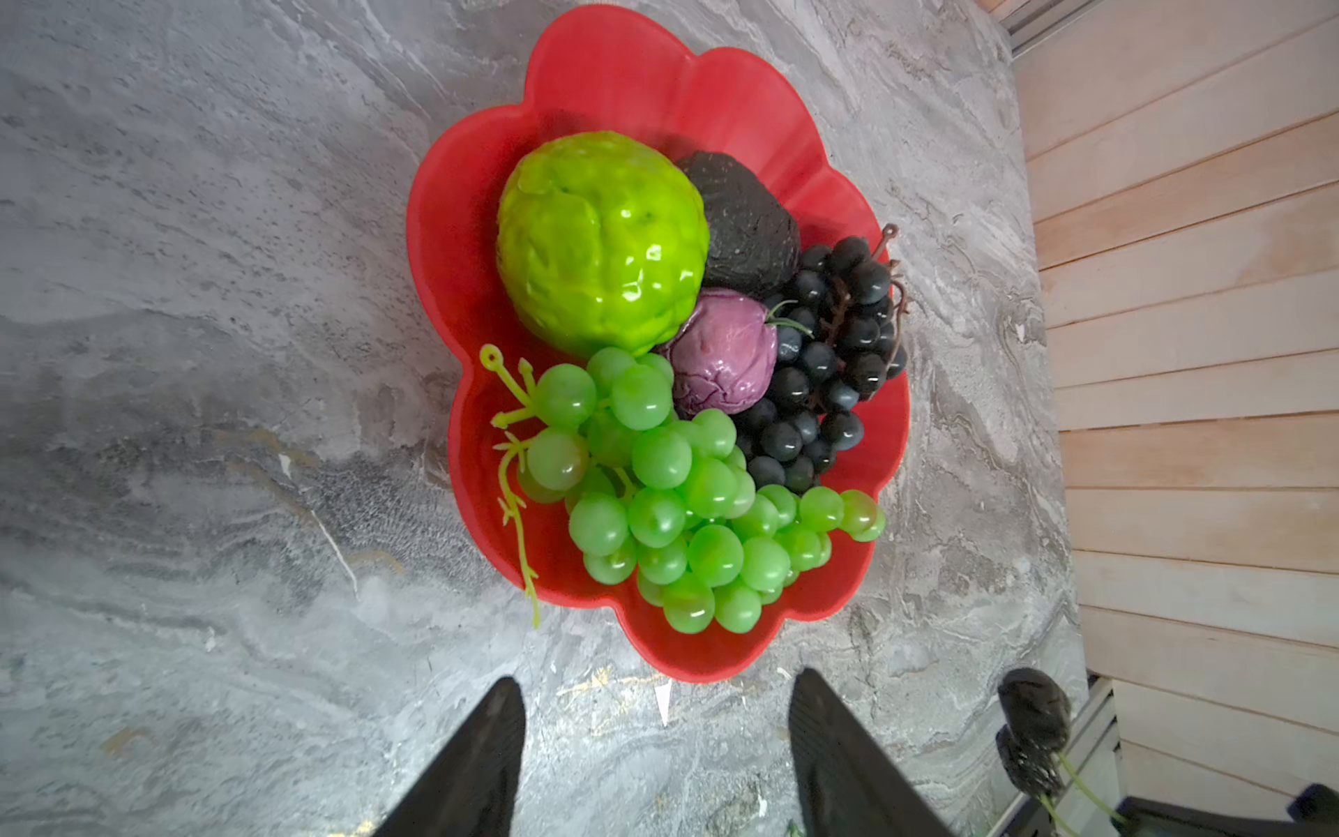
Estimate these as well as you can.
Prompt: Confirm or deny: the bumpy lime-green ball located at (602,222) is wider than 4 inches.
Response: nope

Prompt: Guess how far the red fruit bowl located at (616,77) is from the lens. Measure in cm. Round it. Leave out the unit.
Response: 18

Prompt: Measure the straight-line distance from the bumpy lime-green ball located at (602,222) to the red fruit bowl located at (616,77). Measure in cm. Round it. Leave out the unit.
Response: 8

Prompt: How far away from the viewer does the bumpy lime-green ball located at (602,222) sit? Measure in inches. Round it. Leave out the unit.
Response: 6

